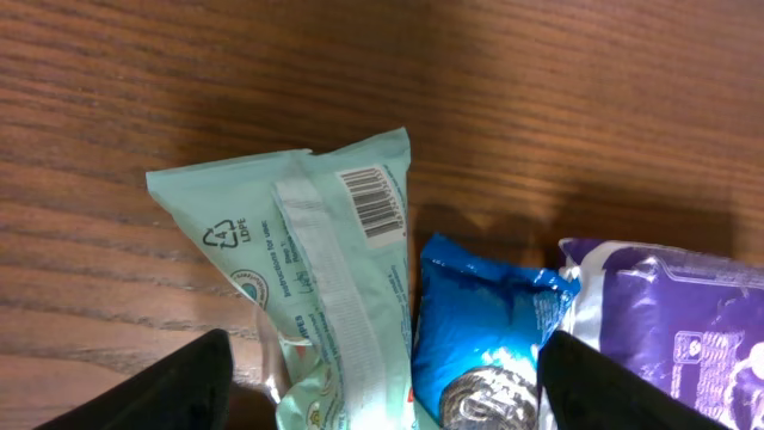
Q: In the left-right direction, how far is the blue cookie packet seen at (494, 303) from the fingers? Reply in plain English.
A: Roughly 40 mm right.
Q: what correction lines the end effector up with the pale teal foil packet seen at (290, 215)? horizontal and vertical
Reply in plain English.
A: Needs 25 mm left and 25 mm up to point at the pale teal foil packet seen at (290, 215).
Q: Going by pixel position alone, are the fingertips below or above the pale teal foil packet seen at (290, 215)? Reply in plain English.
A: The fingertips appear below the pale teal foil packet seen at (290, 215) in the image.
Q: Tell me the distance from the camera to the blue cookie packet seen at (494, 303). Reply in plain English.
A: Around 138 mm.
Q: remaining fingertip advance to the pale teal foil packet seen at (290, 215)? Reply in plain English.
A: 25 mm.
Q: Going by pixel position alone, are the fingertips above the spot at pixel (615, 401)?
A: Yes.
